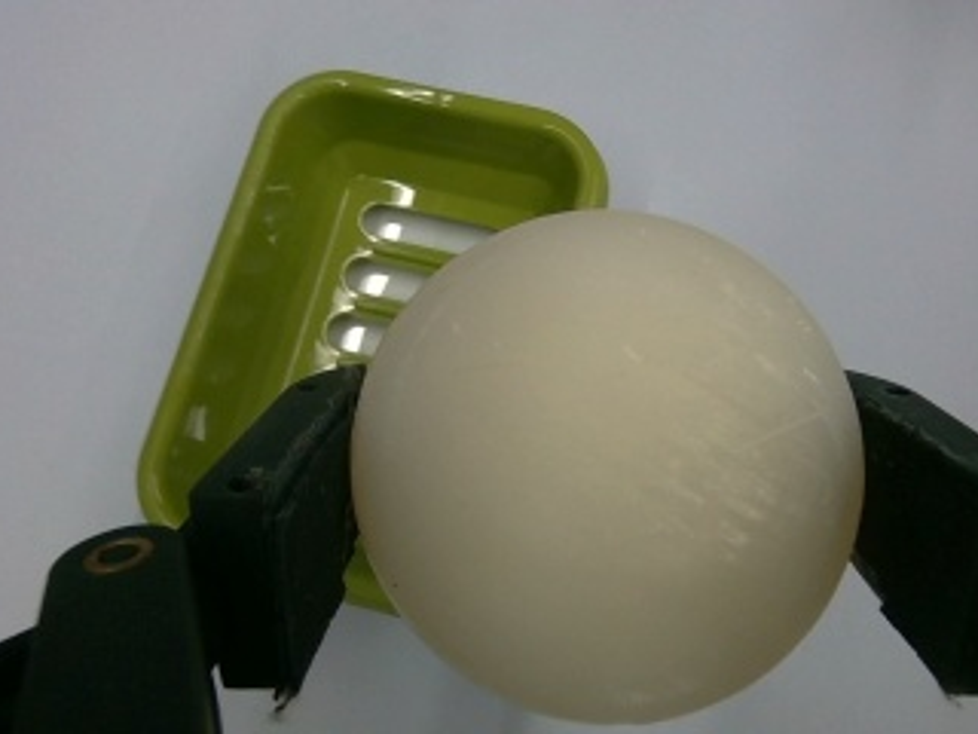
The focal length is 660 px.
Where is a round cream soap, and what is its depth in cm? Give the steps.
Pixel: (609, 451)
Edge pixels: (352, 466), (860, 466)
Size in the image = 860 - 352 = 508 px
True size: about 6.2 cm
Depth = focal length * true size / size in the image = 660 * 6.2 / 508 = 8.1 cm
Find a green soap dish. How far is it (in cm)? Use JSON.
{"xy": [398, 166], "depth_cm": 19.4}
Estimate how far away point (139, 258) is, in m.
0.203
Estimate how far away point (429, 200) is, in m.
0.196
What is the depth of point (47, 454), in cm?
19.0
